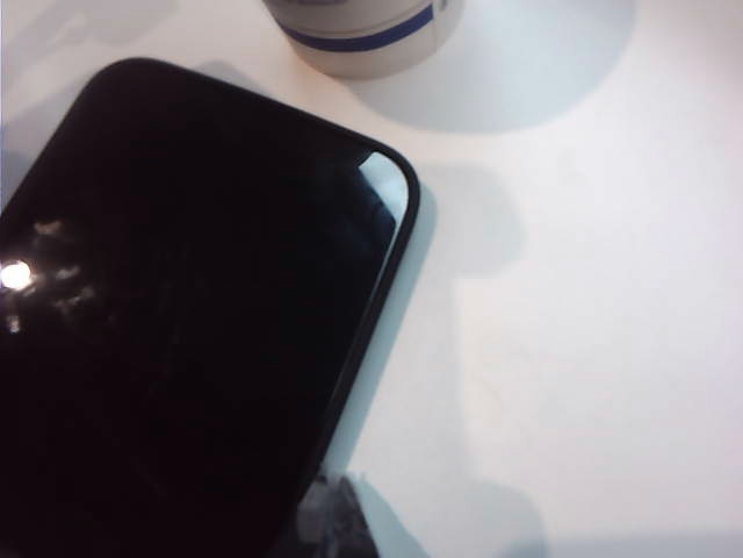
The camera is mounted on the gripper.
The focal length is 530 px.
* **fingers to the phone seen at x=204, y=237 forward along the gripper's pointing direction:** 5.0 centimetres.
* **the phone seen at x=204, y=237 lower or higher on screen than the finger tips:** Higher.
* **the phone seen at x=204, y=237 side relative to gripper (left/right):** Left.
